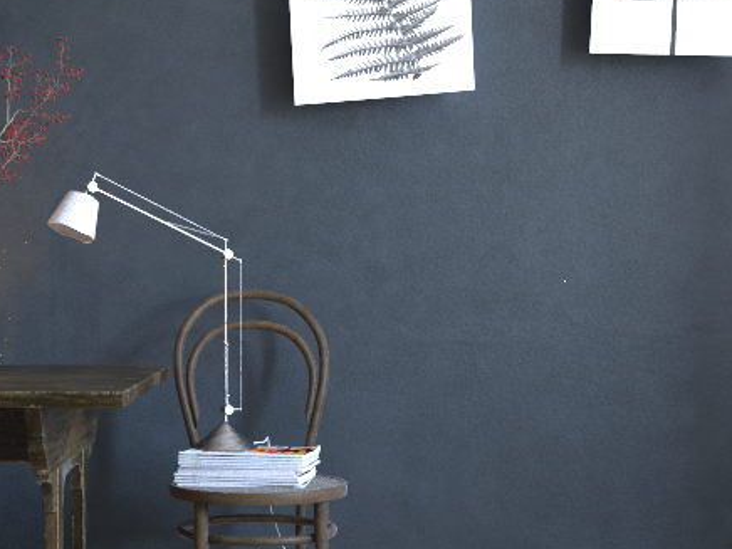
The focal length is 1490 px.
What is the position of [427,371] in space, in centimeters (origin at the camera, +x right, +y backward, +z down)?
(16, -402, 26)

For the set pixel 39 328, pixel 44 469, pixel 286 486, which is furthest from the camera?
pixel 39 328

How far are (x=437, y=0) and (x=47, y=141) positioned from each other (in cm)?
109

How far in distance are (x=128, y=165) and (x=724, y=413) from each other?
5.67 feet

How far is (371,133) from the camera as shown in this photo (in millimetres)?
4026

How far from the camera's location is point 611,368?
4.05m

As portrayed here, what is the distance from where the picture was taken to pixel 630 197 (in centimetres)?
406

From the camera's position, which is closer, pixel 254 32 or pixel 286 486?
pixel 286 486

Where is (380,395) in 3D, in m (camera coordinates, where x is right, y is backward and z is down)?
(0.04, -4.01, 0.33)

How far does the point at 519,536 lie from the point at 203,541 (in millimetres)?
995

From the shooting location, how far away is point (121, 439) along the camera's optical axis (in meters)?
3.98

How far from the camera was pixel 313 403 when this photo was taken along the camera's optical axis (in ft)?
12.5

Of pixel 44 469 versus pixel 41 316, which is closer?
pixel 44 469

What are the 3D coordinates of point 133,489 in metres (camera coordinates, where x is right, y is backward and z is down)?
(-0.63, -3.98, 0.58)

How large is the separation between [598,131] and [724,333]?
0.63m

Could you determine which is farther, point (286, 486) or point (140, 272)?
point (140, 272)

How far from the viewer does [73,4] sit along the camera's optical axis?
3990 millimetres

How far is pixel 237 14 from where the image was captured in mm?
4013

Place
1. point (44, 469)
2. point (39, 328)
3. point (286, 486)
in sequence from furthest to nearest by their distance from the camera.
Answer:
point (39, 328) > point (286, 486) > point (44, 469)

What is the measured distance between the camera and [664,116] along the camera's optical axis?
407 cm

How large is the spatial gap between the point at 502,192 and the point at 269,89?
0.68 metres

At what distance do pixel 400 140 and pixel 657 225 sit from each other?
0.72 m

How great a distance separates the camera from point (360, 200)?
13.2ft
